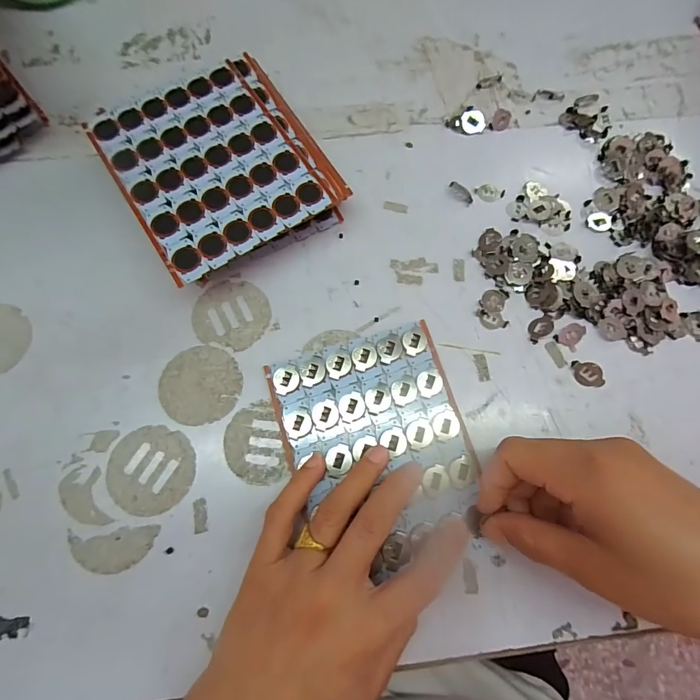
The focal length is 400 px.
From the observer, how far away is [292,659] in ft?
0.624

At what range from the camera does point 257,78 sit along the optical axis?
0.301m

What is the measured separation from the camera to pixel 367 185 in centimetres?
31.8

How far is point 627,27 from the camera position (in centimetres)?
37.7

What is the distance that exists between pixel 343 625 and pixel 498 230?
27.7 cm

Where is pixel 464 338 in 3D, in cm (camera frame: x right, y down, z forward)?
(8.1, -0.8, 28.3)

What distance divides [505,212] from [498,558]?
9.79 inches

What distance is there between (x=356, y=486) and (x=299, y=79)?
0.339 metres

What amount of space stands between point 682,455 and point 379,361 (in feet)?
0.688

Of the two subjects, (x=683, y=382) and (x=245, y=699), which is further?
(x=683, y=382)

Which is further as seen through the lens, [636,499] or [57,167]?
[57,167]

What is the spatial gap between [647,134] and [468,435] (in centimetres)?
29.4

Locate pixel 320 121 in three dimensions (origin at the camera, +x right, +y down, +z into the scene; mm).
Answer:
(-25, -192, 336)

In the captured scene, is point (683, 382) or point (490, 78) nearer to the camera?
point (683, 382)

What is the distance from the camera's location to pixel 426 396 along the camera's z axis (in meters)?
0.266

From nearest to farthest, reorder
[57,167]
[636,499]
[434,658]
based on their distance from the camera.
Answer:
[636,499] < [434,658] < [57,167]

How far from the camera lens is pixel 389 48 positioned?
1.195 feet

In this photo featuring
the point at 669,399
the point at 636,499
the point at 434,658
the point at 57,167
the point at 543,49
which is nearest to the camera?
the point at 636,499

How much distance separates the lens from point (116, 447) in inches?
10.08

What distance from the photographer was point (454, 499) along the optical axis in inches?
9.93

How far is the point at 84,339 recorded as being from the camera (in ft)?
0.922

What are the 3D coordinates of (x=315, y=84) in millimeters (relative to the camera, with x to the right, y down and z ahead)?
(-30, -232, 348)

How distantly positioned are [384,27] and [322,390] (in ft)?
1.138
